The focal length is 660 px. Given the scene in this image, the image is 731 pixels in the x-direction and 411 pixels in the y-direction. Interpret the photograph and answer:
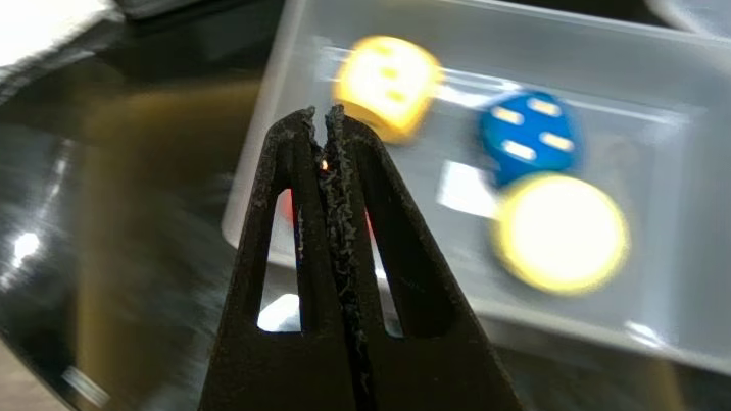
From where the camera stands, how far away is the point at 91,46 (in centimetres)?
43.9

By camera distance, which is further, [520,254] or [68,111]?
[68,111]

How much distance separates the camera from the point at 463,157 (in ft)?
1.41

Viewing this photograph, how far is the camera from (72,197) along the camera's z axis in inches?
16.37

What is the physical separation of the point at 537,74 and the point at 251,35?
189 mm

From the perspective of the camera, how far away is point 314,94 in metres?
0.42

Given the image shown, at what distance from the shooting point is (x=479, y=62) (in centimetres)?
43.4

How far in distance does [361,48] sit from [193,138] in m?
0.13

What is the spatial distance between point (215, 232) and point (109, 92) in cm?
12.6

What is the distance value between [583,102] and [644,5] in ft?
0.30

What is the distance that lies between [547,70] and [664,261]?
13.1cm

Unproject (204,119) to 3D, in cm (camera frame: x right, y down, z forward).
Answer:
(-10.9, -5.8, 43.1)

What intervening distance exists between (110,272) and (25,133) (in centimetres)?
11.9

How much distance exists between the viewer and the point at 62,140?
0.42 meters

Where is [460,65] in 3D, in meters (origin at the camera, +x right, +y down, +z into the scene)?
(0.059, -0.091, 0.438)

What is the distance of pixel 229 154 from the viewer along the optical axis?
1.399 feet

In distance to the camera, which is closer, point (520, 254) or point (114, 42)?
point (520, 254)

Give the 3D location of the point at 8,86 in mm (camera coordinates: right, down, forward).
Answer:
(-253, -84, 430)

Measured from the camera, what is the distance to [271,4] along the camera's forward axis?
0.45 metres

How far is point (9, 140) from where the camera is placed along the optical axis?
422 millimetres
